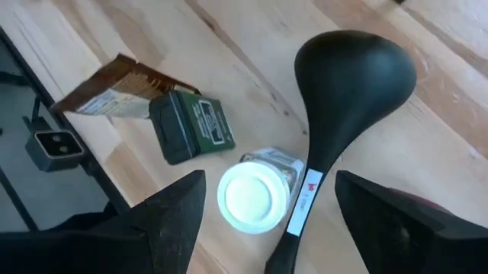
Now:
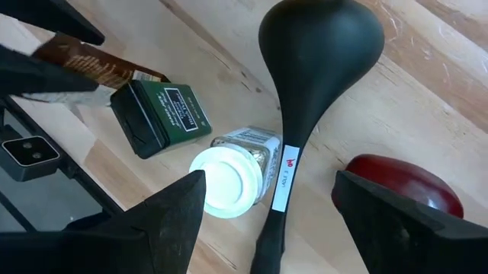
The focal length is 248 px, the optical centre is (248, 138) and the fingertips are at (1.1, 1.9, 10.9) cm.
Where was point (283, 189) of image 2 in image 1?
[301, 212]
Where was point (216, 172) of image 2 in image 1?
[246, 186]
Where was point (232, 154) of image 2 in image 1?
[265, 171]
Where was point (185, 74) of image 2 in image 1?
[217, 90]
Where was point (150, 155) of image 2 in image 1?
[178, 162]
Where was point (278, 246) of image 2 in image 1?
[288, 270]
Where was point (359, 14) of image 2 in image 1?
[394, 54]
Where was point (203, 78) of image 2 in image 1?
[234, 95]
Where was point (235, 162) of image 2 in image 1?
[267, 178]
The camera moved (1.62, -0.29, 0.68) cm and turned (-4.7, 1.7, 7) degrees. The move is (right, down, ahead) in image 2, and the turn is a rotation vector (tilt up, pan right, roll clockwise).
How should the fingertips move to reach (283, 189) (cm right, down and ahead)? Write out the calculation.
In image 1: (301, 212)
Lens distortion: small
Without the rotation = (301, 212) rotated by (4.7, -1.7, -7) degrees = (300, 184)
Shift in x = 300 - 283 = 17 px
Pixels from centre = 300 - 248 = 52 px
Depth = (focal length * move right - pixels from centre * move ahead) / shift = (248 * 1.62 - 52 * 0.68) / 17 = (401.76 - 35.36) / 17 = 366.4 / 17 = 21.6 cm
Right of the camera = (x - centre x) * depth / focal length = (283 - 248) * 21.6 / 248 = 3.0 cm
Down from the camera = (y - centre y) * depth / focal length = (189 - 138) * 21.6 / 248 = 4.4 cm
Offset = (right, down, depth) - fingertips = (3.0, 4.4, 21.6) - (1.1, 1.9, 10.9) = (1.9, 2.5, 10.7) cm
Between the fingers? no
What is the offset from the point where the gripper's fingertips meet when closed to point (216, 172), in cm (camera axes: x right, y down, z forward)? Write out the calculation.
In image 1: (246, 186)
Lens distortion: small
Without the rotation = (246, 186) rotated by (4.7, -1.7, -7) degrees = (243, 166)
Shift in x = 243 - 216 = 27 px
Pixels from centre = 243 - 248 = -5 px
Depth = (focal length * move right - pixels from centre * move ahead) / shift = (248 * 1.62 - (-5) * 0.68) / 27 = (401.76 - (-3.4)) / 27 = 405.16 / 27 = 15.0 cm
Right of the camera = (x - centre x) * depth / focal length = (216 - 248) * 15.0 / 248 = -1.9 cm
Down from the camera = (y - centre y) * depth / focal length = (172 - 138) * 15.0 / 248 = 2.1 cm
Offset = (right, down, depth) - fingertips = (-1.9, 2.1, 15.0) - (1.1, 1.9, 10.9) = (-3.0, 0.2, 4.1) cm
Between the fingers? no
